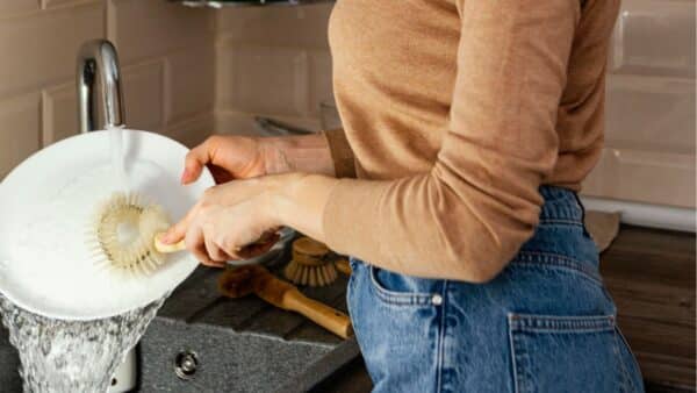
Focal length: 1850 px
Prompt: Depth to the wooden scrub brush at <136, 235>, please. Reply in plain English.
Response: The wooden scrub brush at <136, 235> is at a depth of 1.98 m.

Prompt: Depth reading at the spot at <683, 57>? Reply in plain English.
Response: The spot at <683, 57> appears at a camera distance of 2.63 m.

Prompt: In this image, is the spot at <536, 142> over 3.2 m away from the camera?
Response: No.

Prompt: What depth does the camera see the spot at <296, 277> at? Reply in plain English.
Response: Seen from the camera, the spot at <296, 277> lies at a depth of 2.40 m.

